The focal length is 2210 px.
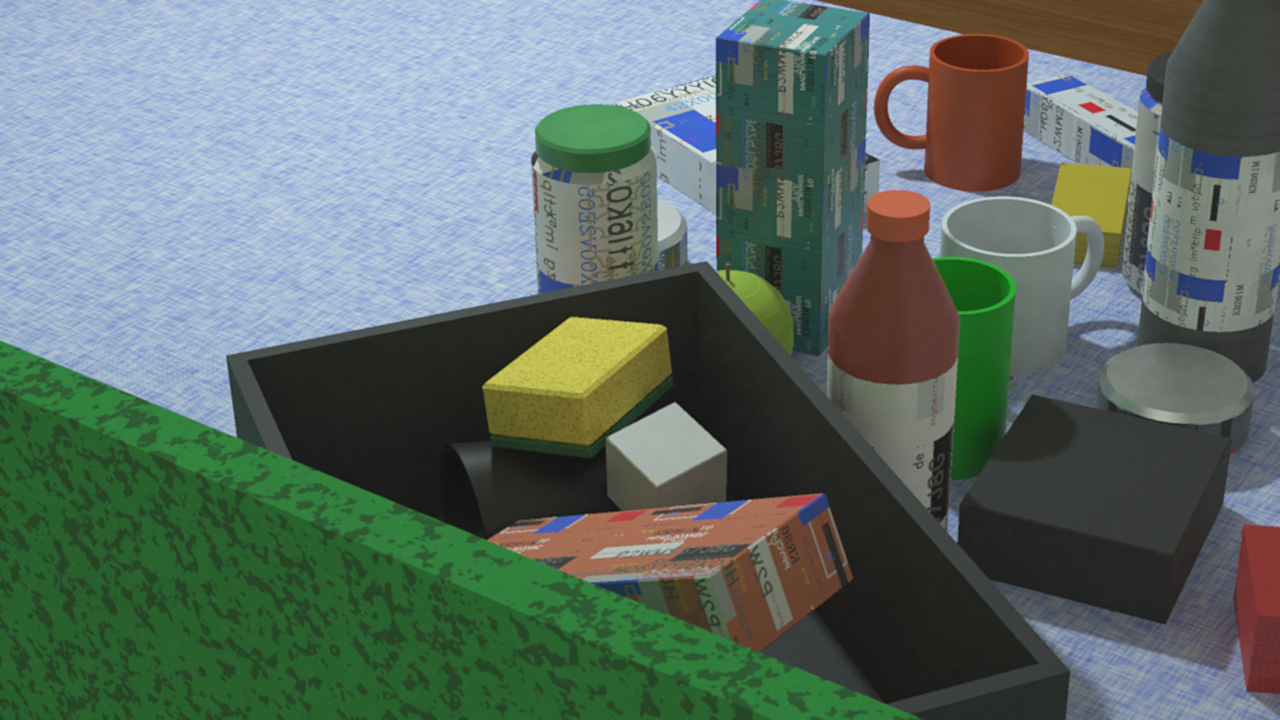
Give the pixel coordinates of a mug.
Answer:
(966,111)

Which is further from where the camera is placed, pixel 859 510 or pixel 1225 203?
pixel 1225 203

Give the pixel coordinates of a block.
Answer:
(1097,202)

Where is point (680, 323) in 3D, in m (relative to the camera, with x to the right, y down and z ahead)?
(0.022, -0.020, 1.186)

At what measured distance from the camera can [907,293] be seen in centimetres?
105.4

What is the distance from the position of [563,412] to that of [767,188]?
288 mm

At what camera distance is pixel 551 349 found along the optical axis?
3.627 feet

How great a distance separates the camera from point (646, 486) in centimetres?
104.1

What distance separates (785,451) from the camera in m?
1.10

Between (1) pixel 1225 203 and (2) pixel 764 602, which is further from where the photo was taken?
(1) pixel 1225 203

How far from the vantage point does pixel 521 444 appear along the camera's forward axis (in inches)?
42.43

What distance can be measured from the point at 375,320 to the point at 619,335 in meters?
0.31

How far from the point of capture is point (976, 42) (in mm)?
1535

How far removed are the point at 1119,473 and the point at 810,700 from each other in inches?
25.24

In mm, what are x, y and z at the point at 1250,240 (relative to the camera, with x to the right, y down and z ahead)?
(342, -67, 1239)

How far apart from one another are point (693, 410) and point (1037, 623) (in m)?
0.23

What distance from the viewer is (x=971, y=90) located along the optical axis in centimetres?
148.5

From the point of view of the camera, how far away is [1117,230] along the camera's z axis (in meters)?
1.41
